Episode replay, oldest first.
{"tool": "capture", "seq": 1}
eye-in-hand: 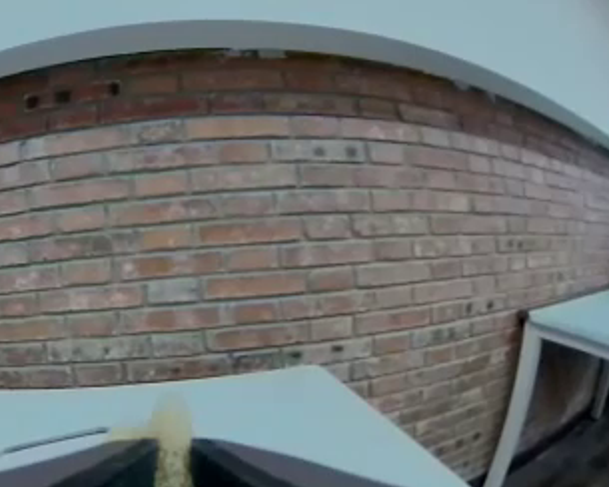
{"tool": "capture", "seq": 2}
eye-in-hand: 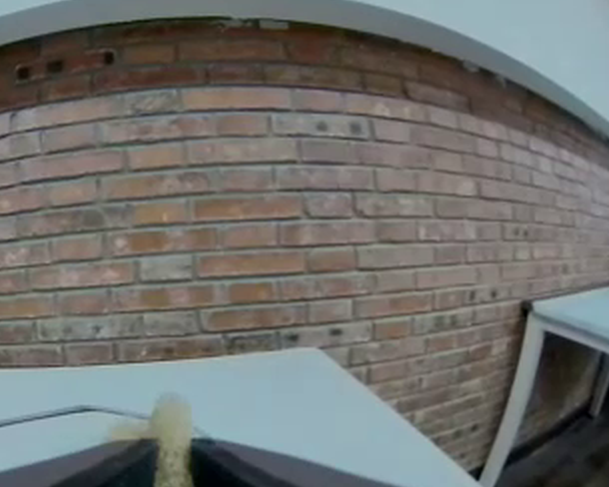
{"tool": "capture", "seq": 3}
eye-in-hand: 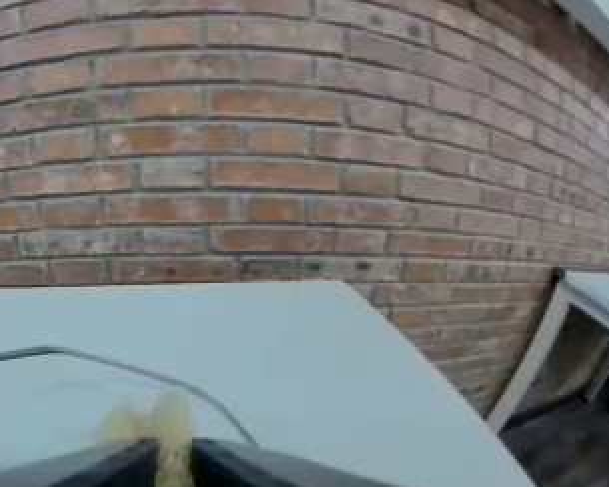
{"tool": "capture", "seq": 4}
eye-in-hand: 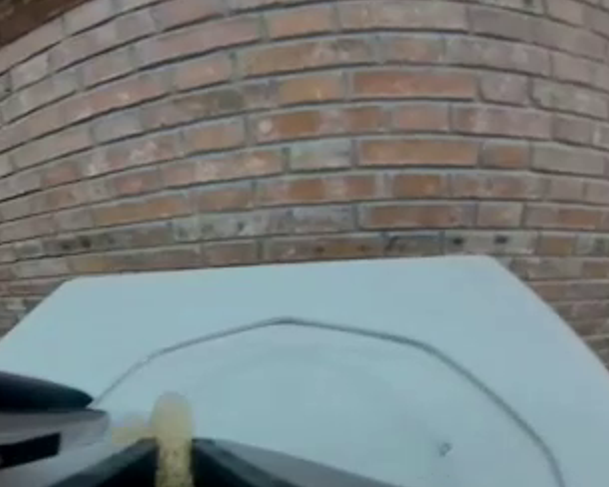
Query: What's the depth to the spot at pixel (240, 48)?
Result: 48.3 centimetres
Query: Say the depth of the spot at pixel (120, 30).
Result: 43.6 centimetres
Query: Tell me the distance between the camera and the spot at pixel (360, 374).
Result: 29.6 centimetres
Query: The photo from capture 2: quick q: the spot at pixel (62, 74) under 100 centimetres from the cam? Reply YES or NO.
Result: YES
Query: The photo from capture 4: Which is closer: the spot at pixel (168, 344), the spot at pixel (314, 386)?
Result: the spot at pixel (314, 386)
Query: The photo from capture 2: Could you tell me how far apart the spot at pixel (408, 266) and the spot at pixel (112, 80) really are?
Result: 79.6 centimetres
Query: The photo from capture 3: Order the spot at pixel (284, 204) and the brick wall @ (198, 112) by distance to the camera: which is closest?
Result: the brick wall @ (198, 112)
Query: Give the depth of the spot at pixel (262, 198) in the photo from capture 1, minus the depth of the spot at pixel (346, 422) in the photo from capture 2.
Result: 32.2 centimetres
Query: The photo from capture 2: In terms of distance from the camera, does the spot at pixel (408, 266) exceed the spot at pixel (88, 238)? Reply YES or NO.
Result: YES
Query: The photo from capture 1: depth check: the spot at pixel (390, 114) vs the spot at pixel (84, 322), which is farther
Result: the spot at pixel (390, 114)
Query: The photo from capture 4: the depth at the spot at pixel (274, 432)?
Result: 22.8 centimetres
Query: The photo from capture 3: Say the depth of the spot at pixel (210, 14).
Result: 42.6 centimetres
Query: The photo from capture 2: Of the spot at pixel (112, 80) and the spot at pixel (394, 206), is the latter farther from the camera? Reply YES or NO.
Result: YES
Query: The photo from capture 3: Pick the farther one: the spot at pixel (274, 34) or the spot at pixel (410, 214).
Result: the spot at pixel (410, 214)
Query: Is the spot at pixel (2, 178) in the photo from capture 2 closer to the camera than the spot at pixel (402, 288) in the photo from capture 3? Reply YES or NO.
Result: YES
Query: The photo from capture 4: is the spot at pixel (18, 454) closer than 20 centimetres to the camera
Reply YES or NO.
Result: YES
